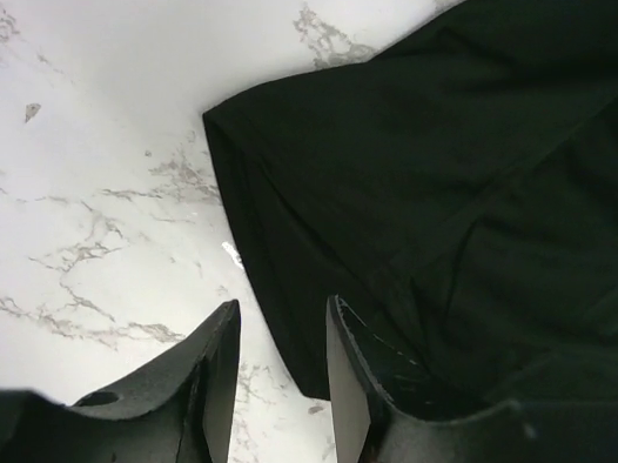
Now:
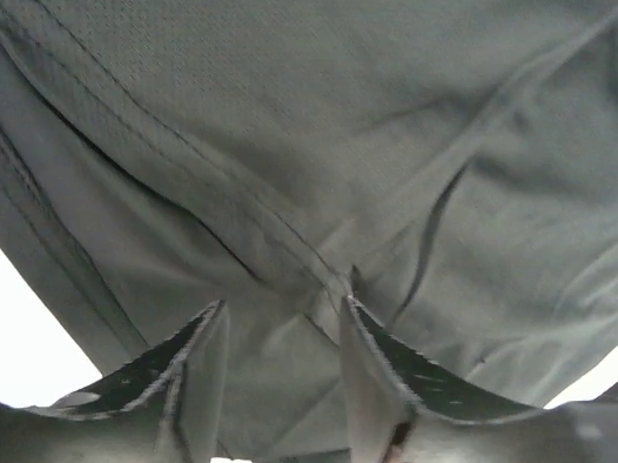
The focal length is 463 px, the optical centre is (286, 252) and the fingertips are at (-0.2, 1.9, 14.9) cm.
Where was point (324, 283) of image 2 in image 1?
[391, 284]
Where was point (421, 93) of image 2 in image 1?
[443, 182]
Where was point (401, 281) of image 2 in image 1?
[442, 291]
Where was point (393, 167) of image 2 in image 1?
[427, 220]
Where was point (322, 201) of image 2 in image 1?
[389, 236]
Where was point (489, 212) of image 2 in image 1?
[499, 251]
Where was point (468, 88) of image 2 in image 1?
[472, 179]
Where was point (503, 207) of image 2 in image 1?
[510, 249]
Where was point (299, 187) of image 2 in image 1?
[376, 228]
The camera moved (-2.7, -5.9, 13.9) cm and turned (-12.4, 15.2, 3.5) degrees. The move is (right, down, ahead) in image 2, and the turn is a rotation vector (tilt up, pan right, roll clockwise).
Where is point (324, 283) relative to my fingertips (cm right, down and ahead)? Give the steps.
Match in image 1: (391, 284)
Lens distortion: small
With the camera's turn undone = (391, 284) rotated by (12.4, -15.2, -3.5) degrees = (265, 180)
Shift in y = 180 − 283 = -103 px
Pixels from centre = 180 − 252 = -72 px
Depth = (focal length × move down − pixels from centre × move ahead) ÷ shift = (463 × (-5.9) − (-72) × 13.9) ÷ (-103) = (-2731.7 − (-1000.8)) ÷ (-103) = -1730.9 ÷ (-103) = 16.8 cm
Right of the camera = (x − centre x) × depth ÷ focal length = (324 − 286) × 16.8 ÷ 463 = 1.4 cm
Down from the camera = (y − centre y) × depth ÷ focal length = (283 − 252) × 16.8 ÷ 463 = 1.1 cm
Offset = (right, down, depth) − fingertips = (1.4, 1.1, 16.8) − (-0.2, 1.9, 14.9) = (1.6, -0.8, 1.9) cm
If I closed now, would that point be between the fingertips? no
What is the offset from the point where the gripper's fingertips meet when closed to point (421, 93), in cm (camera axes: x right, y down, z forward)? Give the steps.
Match in image 1: (443, 182)
Lens distortion: small
With the camera's turn undone = (443, 182) rotated by (12.4, -15.2, -3.5) degrees = (312, 74)
Shift in x = 312 − 421 = -109 px
Pixels from centre = 312 − 286 = 26 px
Depth = (focal length × move right − pixels from centre × move ahead) ÷ shift = (463 × (-2.7) − 26 × 13.9) ÷ (-109) = (-1250.1 − 361.4) ÷ (-109) = -1611.5 ÷ (-109) = 14.8 cm
Right of the camera = (x − centre x) × depth ÷ focal length = (421 − 286) × 14.8 ÷ 463 = 4.3 cm
Down from the camera = (y − centre y) × depth ÷ focal length = (93 − 252) × 14.8 ÷ 463 = -5.1 cm
Offset = (right, down, depth) − fingertips = (4.3, -5.1, 14.8) − (-0.2, 1.9, 14.9) = (4.5, -7.0, -0.1) cm
If I closed now, would that point be between the fingertips? no
